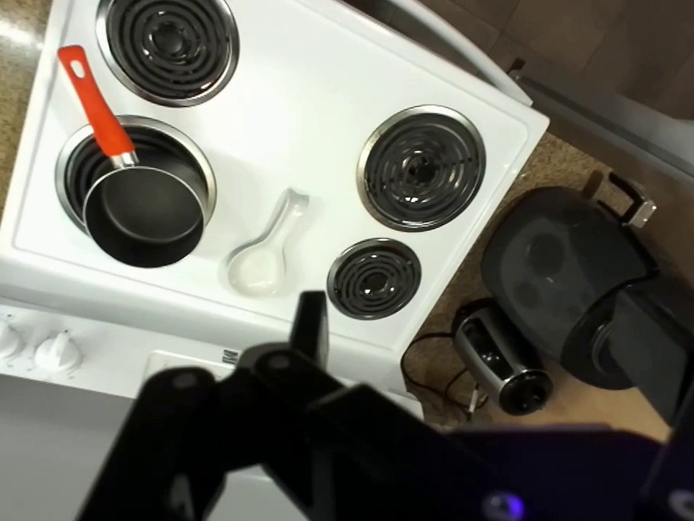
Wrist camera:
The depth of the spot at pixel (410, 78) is 87.2 cm.
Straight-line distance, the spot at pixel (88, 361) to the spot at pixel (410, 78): 64.4 cm.
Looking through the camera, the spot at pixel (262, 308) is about 100.4 cm away.
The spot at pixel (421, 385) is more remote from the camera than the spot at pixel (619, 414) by 22.3 cm.
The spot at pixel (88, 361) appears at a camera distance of 73.3 cm.
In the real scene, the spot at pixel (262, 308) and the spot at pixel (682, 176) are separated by 89.5 cm, point to point.
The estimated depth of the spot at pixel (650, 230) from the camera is 105.6 cm.
